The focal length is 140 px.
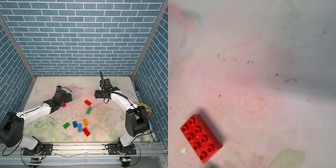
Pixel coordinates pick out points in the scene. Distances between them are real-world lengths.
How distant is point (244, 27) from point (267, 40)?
45mm

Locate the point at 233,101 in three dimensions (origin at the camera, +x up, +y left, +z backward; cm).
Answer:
(-2.7, 2.9, -22.8)

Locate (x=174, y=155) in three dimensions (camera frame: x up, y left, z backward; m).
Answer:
(-0.116, 0.136, -0.230)

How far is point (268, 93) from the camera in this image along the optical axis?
22.0 centimetres

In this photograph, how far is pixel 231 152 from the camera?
215mm

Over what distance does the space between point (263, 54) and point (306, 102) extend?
0.092 meters

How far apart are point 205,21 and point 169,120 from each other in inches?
6.98

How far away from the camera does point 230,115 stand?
0.225m

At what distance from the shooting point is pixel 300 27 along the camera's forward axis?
0.228m

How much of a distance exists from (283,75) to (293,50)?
0.126 feet

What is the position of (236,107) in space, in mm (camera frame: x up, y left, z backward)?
(-36, 26, -225)

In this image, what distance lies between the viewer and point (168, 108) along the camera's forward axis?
0.247 m

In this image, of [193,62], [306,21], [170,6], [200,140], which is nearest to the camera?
[200,140]

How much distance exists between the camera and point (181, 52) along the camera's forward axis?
260 millimetres

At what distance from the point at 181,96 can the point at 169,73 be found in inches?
1.95

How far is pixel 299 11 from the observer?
0.763ft

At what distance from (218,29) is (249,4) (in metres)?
0.064

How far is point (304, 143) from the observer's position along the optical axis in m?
0.200

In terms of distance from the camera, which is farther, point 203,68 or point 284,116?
point 203,68

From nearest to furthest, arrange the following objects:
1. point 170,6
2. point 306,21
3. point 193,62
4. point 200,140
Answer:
point 200,140 → point 306,21 → point 193,62 → point 170,6

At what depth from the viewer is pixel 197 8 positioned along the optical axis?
269 millimetres

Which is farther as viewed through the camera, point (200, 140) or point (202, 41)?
point (202, 41)
